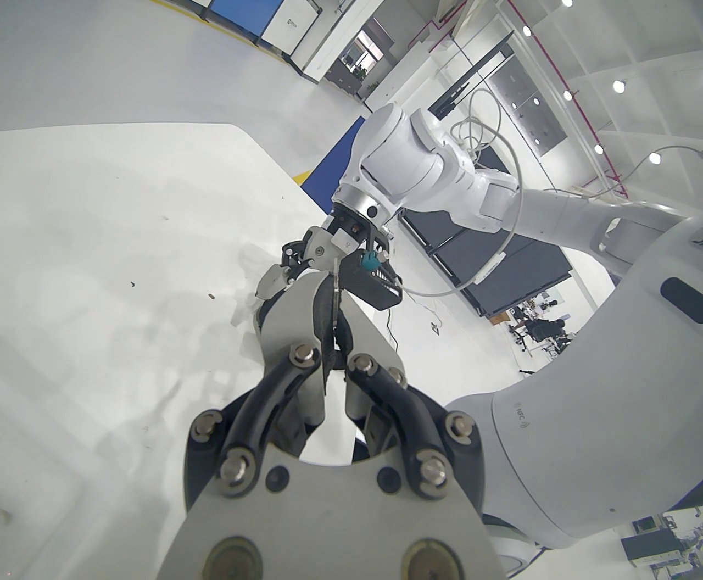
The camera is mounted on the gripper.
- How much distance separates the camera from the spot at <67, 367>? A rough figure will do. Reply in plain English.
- 21 centimetres.
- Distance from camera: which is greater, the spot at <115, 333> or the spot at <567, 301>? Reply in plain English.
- The spot at <567, 301> is the more distant one.
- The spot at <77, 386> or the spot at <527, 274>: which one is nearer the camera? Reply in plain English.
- Should be the spot at <77, 386>.
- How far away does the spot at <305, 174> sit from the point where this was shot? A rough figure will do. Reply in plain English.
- That's 246 centimetres.
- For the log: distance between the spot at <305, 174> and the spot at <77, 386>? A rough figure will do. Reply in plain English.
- Somewhere around 255 centimetres.
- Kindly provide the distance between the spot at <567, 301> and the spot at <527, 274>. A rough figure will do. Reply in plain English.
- Straight line: 261 centimetres.
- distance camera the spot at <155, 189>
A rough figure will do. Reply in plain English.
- About 38 centimetres.
